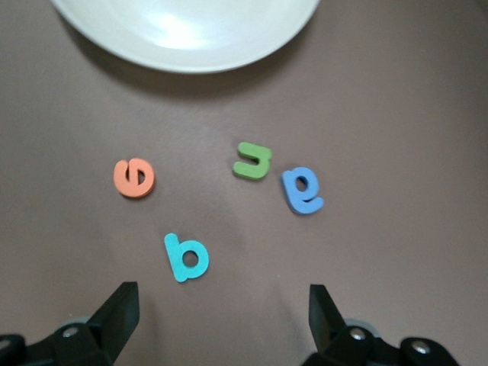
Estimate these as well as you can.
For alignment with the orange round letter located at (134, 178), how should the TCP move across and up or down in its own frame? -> Left 62mm and up 60mm.
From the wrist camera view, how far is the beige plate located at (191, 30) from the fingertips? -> Roughly 184mm.
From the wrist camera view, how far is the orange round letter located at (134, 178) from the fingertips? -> Roughly 94mm.
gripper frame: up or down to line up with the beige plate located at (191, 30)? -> Up.
